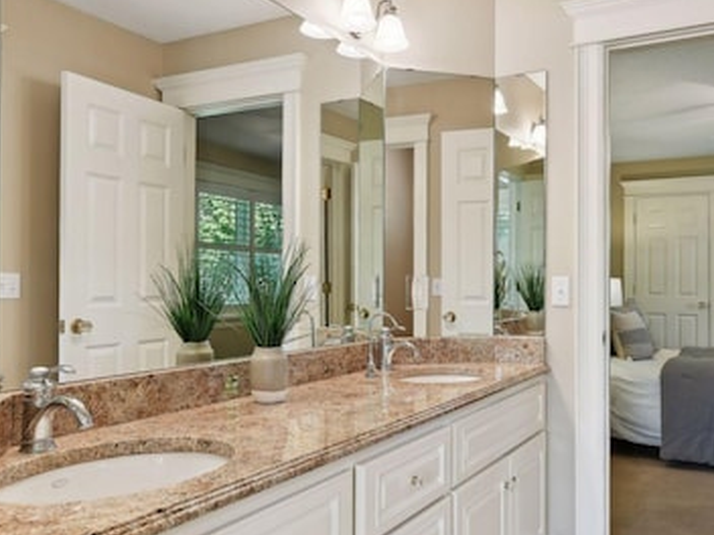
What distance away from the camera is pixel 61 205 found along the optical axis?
4.94 ft

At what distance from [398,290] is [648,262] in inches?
183

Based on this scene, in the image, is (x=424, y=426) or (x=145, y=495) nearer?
(x=145, y=495)

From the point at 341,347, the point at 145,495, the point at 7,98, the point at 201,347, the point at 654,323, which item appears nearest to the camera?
the point at 145,495

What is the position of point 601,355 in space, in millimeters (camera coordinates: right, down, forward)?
(978, 353, 2491)

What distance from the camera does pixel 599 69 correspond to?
2.49 meters

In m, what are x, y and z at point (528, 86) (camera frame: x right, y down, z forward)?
(0.72, -0.75, 2.67)

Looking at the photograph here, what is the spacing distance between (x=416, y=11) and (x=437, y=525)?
205 cm

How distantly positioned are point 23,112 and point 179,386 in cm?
71

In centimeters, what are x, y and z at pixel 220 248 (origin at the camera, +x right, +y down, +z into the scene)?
(-38, -5, 188)

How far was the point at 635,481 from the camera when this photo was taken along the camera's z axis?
3659 millimetres

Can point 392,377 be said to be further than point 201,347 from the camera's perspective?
Yes

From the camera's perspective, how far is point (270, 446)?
1.29m

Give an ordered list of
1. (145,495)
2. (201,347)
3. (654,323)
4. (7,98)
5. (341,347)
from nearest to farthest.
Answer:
1. (145,495)
2. (7,98)
3. (201,347)
4. (341,347)
5. (654,323)

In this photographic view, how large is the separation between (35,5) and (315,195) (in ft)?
3.29

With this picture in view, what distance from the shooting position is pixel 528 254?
2655 millimetres

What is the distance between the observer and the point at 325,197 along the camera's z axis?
2.32 metres

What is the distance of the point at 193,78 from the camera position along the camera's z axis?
182 cm

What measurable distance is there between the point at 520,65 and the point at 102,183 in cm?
180

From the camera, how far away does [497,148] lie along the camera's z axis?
2.74 metres

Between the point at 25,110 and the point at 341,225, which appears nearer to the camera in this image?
the point at 25,110

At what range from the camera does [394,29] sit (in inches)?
102

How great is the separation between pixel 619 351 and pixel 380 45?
11.5ft
